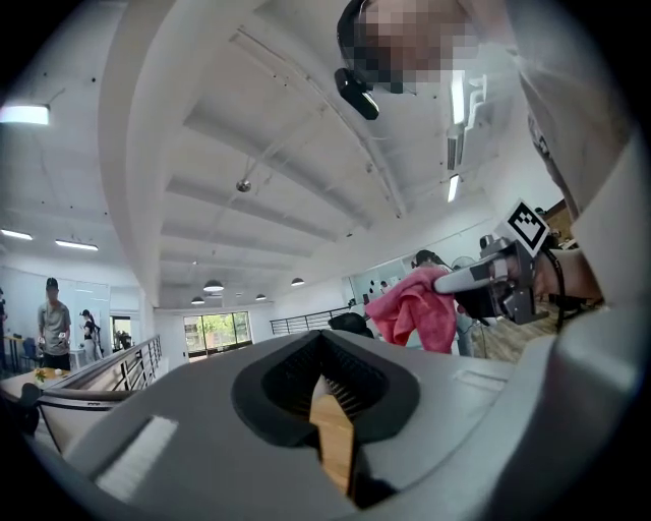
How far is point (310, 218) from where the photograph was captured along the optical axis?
445.7cm

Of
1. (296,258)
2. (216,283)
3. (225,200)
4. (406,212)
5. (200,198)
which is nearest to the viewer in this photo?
(200,198)

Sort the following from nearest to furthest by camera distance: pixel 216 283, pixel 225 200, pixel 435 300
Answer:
pixel 435 300 → pixel 225 200 → pixel 216 283

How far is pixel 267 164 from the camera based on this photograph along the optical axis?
7.199 ft

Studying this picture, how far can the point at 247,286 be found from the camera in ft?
20.691

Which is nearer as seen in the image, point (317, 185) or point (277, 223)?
point (317, 185)

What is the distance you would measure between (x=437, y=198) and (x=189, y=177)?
6.609 meters

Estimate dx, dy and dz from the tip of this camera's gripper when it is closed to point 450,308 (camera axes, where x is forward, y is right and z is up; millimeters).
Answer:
(68, 172, -18)

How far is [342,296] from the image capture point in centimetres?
566.3

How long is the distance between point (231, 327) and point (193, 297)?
193.4 cm

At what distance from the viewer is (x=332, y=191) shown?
3.469m

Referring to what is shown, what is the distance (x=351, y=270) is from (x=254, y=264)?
369.2 cm

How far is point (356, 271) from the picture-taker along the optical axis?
5.454 m

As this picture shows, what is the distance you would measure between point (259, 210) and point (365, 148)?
8.779 ft

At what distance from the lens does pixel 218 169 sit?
2.155 m

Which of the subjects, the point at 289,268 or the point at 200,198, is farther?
the point at 289,268

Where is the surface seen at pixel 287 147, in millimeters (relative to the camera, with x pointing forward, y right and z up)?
(2163, -588, 1837)

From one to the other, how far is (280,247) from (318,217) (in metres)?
1.886

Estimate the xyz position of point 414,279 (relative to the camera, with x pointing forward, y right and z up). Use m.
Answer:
(0.201, 0.130, -0.029)

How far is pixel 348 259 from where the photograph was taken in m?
5.672

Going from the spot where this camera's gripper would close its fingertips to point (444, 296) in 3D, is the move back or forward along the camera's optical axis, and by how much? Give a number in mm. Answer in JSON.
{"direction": "forward", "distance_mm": 75}

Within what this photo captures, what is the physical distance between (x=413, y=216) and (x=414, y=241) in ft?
2.891

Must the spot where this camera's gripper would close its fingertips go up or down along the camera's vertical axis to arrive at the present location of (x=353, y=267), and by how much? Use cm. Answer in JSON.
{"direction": "down", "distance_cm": 24.0}

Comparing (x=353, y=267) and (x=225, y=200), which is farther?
(x=353, y=267)

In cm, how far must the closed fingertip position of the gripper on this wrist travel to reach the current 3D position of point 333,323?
97.6

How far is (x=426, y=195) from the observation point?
13.312 ft

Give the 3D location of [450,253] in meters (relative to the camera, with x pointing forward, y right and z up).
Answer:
(4.009, 3.945, 0.162)
